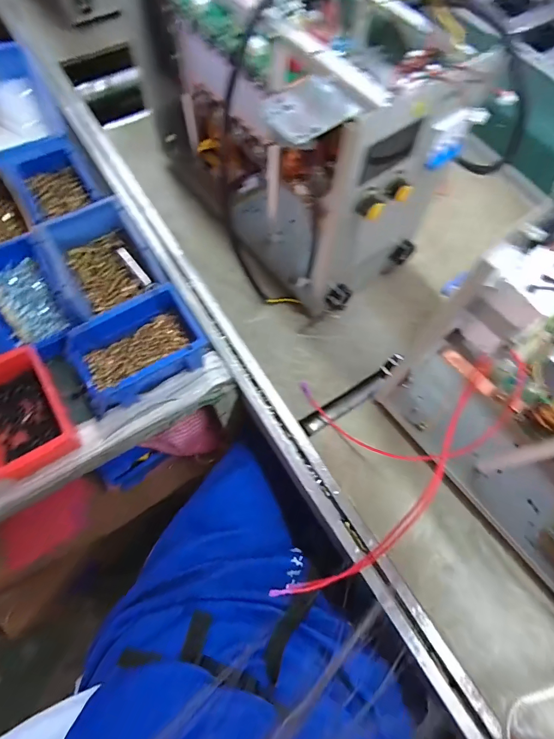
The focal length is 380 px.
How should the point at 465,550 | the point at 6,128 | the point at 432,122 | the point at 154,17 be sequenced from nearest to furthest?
the point at 432,122, the point at 465,550, the point at 154,17, the point at 6,128

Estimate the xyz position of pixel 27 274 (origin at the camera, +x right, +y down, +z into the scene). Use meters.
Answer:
(-0.358, -0.136, 0.539)

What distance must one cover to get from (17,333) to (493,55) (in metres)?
0.619

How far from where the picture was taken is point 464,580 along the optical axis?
45.6 cm

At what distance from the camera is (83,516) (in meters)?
0.741

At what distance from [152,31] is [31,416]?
57.6 cm

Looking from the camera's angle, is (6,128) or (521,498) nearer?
(521,498)

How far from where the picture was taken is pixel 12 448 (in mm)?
465

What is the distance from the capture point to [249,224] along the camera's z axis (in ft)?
2.085

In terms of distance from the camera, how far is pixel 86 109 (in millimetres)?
763

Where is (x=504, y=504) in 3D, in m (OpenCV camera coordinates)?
(0.289, 0.171, 0.476)

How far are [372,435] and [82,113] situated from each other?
0.837 meters

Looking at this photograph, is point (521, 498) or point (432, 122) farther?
point (521, 498)

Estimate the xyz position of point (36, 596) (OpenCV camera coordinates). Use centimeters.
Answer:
(-52.3, 49.3, 81.6)

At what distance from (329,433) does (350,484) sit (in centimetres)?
7.3

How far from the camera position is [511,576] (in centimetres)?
45.6

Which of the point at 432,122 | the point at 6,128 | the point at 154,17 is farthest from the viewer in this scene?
the point at 6,128

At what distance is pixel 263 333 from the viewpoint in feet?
1.932

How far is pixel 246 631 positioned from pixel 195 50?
2.418 ft

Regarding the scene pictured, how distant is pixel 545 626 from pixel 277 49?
69.8cm

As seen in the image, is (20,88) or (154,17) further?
(20,88)

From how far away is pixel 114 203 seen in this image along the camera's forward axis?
0.549 m

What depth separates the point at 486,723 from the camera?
0.403m
